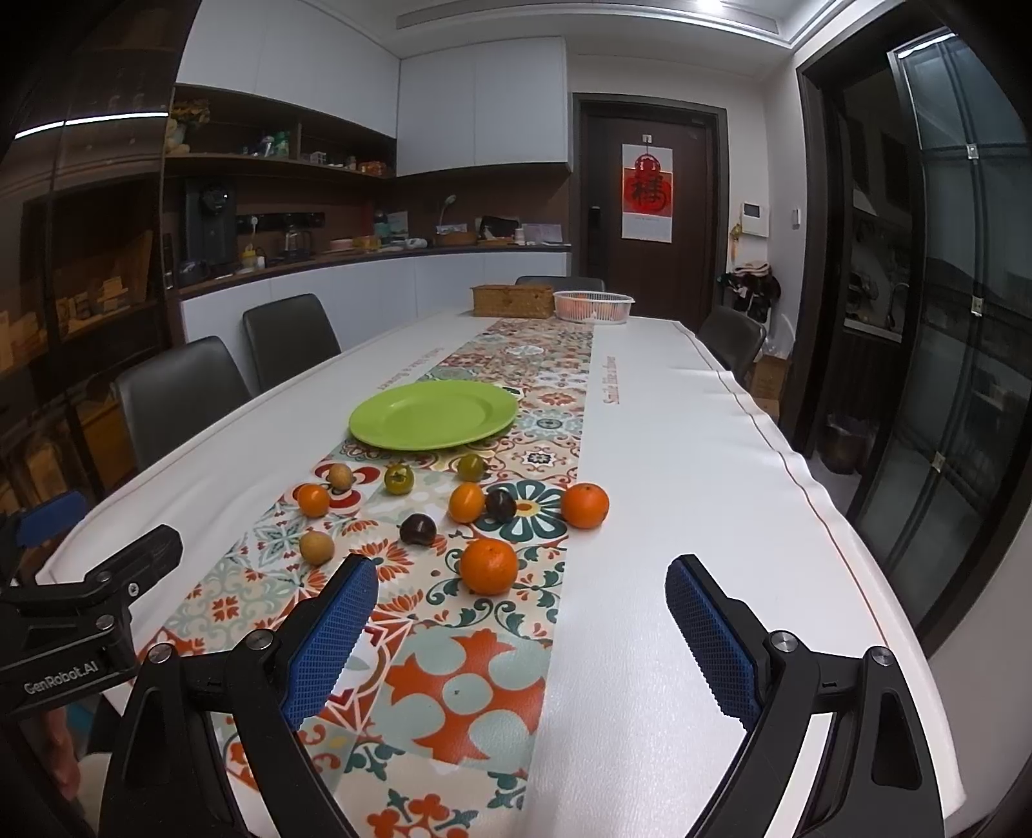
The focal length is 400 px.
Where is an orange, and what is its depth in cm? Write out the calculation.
Position in the image: (489, 565)
Edges: (458, 566), (517, 566)
Size in the image = 517 - 458 = 59 px
Physical size: about 4.0 cm
Distance = focal length * physical size / size in the image = 400 * 4.0 / 59 = 27.1 cm
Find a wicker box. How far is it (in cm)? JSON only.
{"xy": [492, 301], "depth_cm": 121.9}
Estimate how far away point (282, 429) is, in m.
0.50
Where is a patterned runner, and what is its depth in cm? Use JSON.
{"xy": [420, 743], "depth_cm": 15.9}
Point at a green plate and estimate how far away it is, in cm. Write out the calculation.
Position in the image: (424, 414)
Edges: (349, 423), (516, 406)
Size in the image = sqrt((516 - 349)^2 + (423 - 406)^2) = 168 px
Physical size: about 21.6 cm
Distance = focal length * physical size / size in the image = 400 * 21.6 / 168 = 51.4 cm
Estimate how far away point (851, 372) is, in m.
1.55
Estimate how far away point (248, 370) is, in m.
1.05
